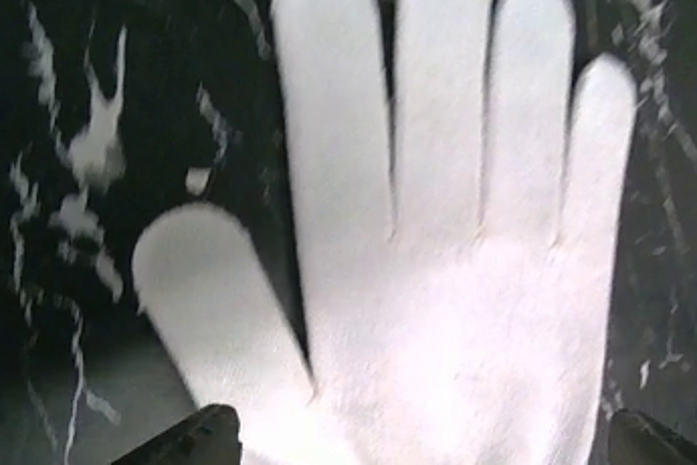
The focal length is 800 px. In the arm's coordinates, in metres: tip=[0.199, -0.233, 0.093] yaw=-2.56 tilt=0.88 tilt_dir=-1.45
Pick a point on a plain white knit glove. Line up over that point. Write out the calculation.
Plain white knit glove: at (427, 439)
Going straight down, the gripper lands at: (294, 368)
Gap right in the picture ≈ 0.040 m
Gap up in the picture ≈ -0.024 m
Picture right, in the arm's axes = (cos(yaw), sin(yaw)) = (cos(-2.56), sin(-2.56)) = (-0.836, -0.549)
Picture up, in the arm's axes = (-sin(yaw), cos(yaw)) = (0.549, -0.836)
Move = gap right · picture right + gap up · picture up = 0.040 · (-0.836, -0.549) + (-0.024) · (0.549, -0.836) = (-0.047, -0.002) m
Goal = tip + move = (0.199, -0.233) + (-0.047, -0.002) = (0.152, -0.235) m
Distance to move = √((-0.047)² + (-0.002)²) = 0.047 m
Lined up before the move (within 0.02 m)? 0.047 ≥ 0.02, so no
